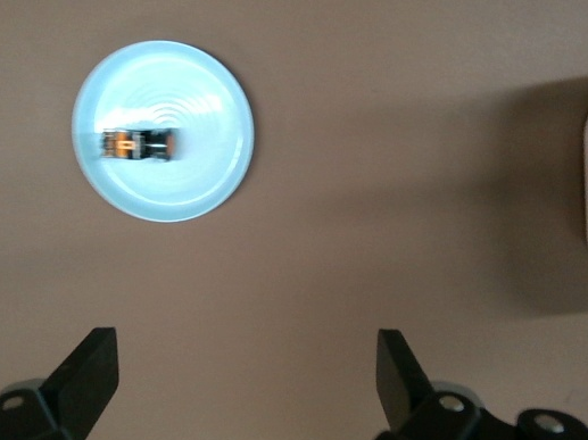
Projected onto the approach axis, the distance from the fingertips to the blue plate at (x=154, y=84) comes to 30 cm.
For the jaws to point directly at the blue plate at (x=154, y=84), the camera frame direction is up.
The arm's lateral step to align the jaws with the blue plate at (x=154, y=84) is 12 cm left.
